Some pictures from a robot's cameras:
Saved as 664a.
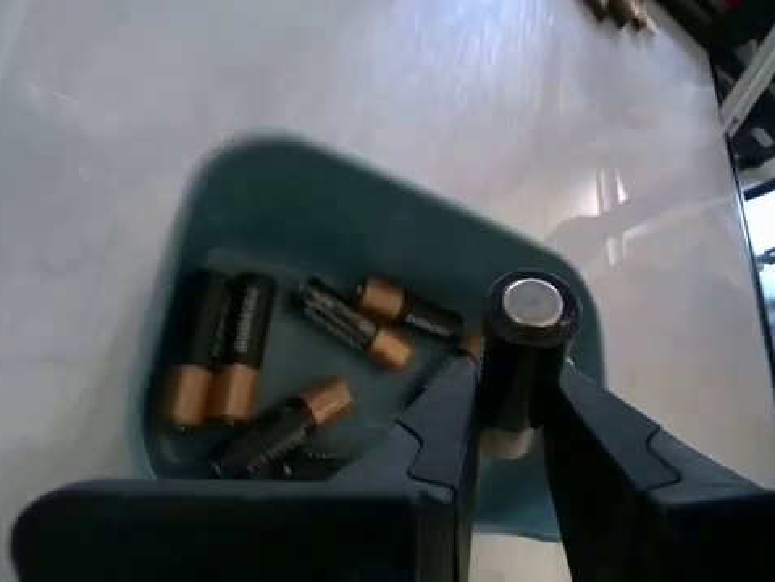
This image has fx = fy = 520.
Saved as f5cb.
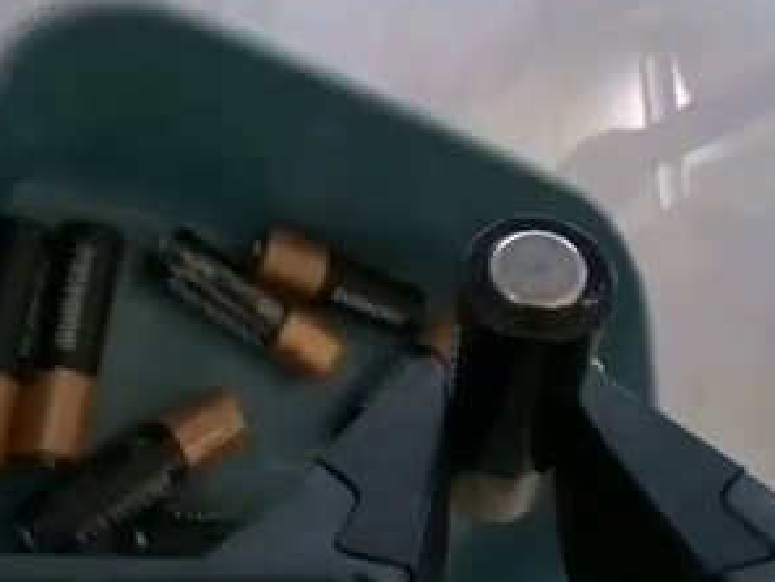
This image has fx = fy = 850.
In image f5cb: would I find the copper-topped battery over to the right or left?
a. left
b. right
a
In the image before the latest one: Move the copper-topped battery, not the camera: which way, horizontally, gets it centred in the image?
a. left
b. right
b
